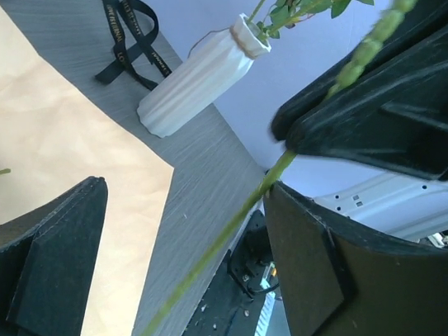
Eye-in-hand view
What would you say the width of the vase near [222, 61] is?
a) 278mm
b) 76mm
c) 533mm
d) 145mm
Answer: b
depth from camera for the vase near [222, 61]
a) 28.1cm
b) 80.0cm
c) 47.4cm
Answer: c
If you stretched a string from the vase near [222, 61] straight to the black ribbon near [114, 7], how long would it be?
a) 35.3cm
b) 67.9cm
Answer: a
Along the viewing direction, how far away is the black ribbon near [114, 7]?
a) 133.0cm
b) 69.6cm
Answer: b
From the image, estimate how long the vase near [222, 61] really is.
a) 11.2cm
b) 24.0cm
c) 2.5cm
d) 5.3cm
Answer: b
